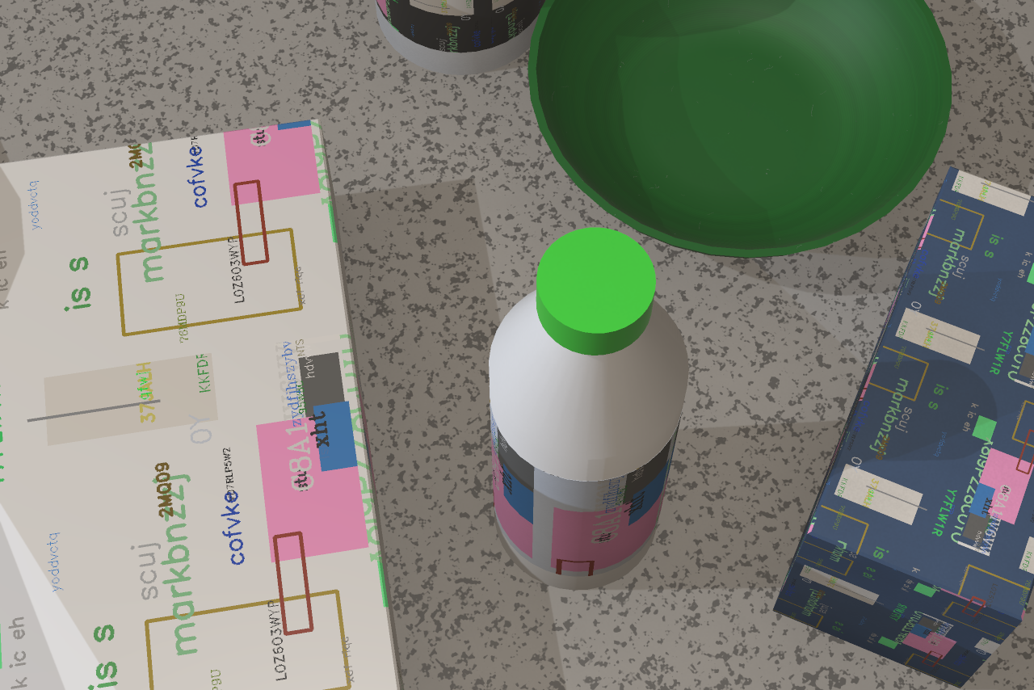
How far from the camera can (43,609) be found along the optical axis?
52.6 cm

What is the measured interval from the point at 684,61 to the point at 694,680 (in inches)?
9.37

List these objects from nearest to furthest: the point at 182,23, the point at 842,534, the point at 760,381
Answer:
the point at 842,534
the point at 760,381
the point at 182,23

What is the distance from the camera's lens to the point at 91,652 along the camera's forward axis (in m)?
0.52

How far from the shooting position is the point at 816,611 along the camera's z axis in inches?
22.17

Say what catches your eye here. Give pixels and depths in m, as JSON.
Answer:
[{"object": "box", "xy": [935, 453], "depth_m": 0.520}, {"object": "bottle", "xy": [585, 412], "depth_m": 0.465}]

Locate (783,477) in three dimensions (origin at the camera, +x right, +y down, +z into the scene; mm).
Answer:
(91, 45, 601)

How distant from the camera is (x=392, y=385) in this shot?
0.62 metres

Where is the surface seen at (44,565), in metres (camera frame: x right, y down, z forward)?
(-0.143, 0.067, 0.532)

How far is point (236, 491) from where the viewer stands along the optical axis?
54.2 cm

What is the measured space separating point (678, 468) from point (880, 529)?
0.11m

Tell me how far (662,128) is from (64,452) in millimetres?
251

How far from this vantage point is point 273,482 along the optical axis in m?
0.54

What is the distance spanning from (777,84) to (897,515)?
0.21 meters

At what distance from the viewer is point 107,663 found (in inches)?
20.44

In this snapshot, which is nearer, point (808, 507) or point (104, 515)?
point (104, 515)

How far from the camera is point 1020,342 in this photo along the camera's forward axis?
53.5 cm
